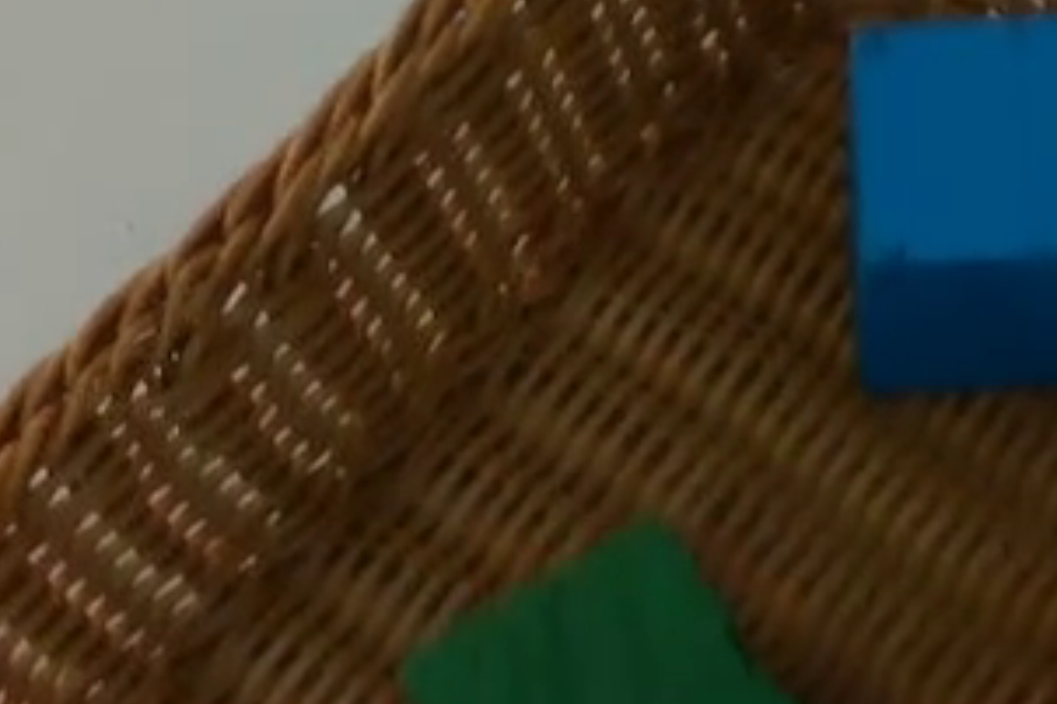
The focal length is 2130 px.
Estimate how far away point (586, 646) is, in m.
0.330
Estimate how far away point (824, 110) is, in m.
0.434
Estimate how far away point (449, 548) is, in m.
0.395
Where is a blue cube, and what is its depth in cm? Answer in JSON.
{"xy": [999, 197], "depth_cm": 36.2}
